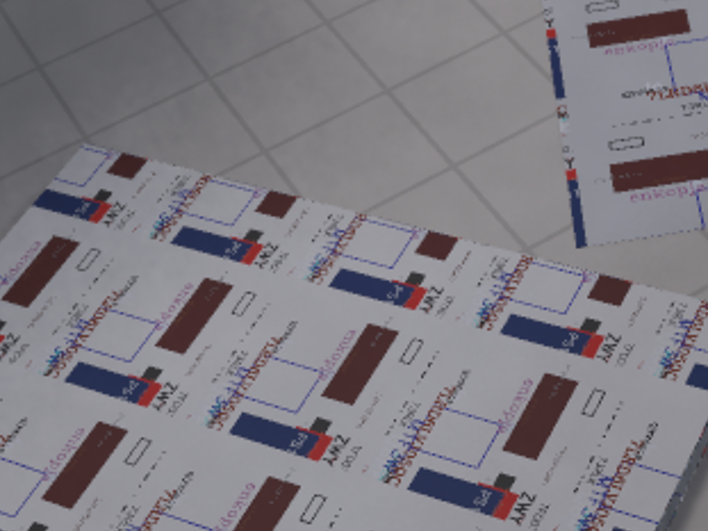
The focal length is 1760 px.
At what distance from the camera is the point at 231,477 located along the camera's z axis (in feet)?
1.540

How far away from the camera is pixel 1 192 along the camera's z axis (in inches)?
22.82

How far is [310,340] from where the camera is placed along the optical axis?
1.627 feet

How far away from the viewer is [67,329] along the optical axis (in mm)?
519

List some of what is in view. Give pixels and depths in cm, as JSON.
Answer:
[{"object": "book", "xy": [285, 468], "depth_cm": 46.8}]

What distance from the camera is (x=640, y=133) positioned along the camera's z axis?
53.7 centimetres
